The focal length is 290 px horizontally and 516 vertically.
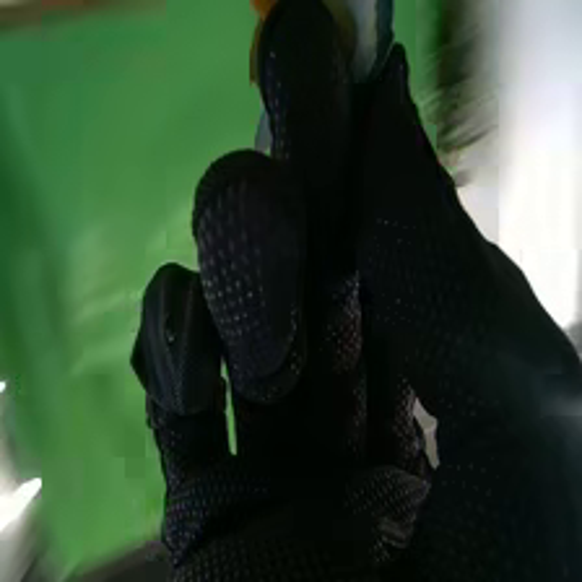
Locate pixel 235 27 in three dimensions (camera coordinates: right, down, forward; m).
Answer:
(-0.076, -0.190, 0.377)

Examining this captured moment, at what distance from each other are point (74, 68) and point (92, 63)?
0.021 metres

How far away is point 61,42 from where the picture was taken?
0.334 metres

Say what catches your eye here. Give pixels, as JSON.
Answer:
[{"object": "green cloth", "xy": [79, 261]}]

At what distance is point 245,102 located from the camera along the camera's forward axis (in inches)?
15.75

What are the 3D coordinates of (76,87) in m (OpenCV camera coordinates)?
(-0.263, -0.138, 0.353)

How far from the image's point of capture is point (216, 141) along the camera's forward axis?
404mm

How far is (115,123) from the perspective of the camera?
37.5 cm

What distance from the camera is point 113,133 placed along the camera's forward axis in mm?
378

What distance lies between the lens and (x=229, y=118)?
1.315 ft

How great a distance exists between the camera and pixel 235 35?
1.245ft

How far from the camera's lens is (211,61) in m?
0.379
